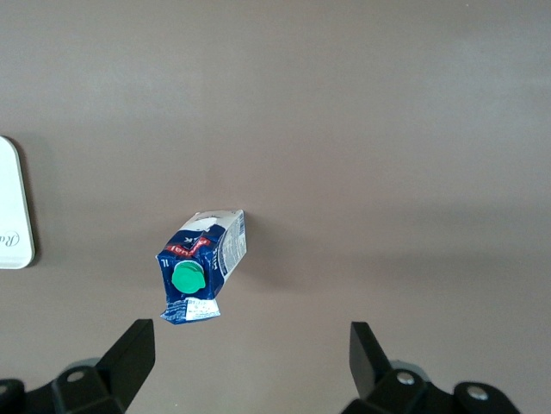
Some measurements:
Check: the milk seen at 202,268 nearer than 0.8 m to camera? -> yes
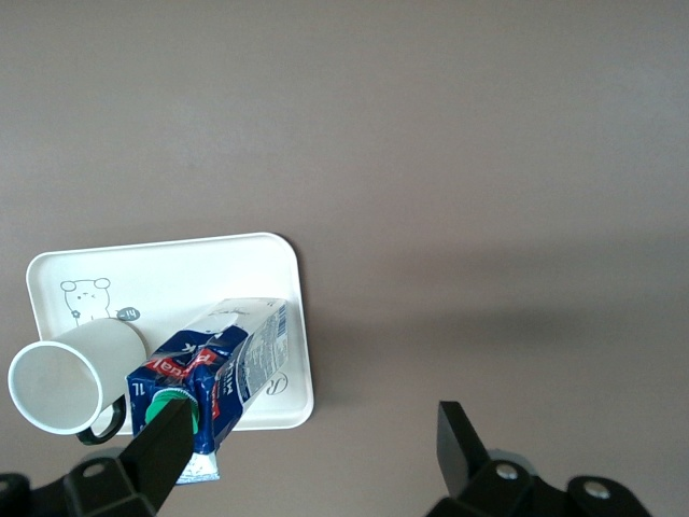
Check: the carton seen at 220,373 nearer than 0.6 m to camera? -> yes
